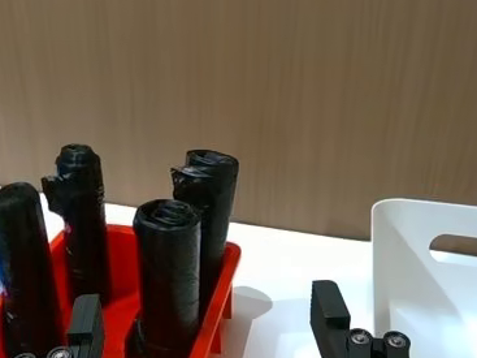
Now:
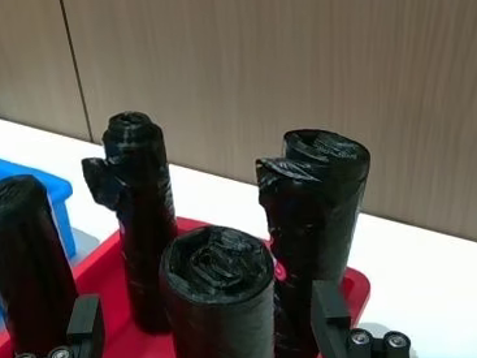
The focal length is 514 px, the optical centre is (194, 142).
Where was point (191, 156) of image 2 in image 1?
hidden
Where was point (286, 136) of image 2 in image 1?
[188, 153]
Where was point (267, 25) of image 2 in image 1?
[152, 85]
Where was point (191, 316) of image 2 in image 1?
[159, 243]
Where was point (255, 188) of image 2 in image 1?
hidden
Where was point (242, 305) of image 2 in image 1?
[187, 231]
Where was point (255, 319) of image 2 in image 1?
[193, 241]
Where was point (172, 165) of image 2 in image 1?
hidden
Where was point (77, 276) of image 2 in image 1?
hidden
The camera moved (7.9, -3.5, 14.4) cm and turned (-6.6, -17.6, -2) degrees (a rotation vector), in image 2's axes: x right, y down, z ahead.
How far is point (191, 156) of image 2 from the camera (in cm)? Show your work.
Match in image 1: hidden, so can't triangulate
Estimated depth ≈ 58.6 cm
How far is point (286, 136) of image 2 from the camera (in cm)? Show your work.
Match in image 1: (188, 153)
Lens distortion: small
Corrected for the turn = (188, 153) rotated by (6.6, 17.6, 2) degrees = (352, 95)
Parallax in x = 352 - 286 = 66 px
Pixels from centre = 352 - 194 = 158 px
Depth = (focal length × move right - pixels from centre × move ahead) / parallax = (514 × 7.9 - 158 × 14.4) / 66 = (4060.6 - 2275.2) / 66 = 1785.4 / 66 = 27.1 cm
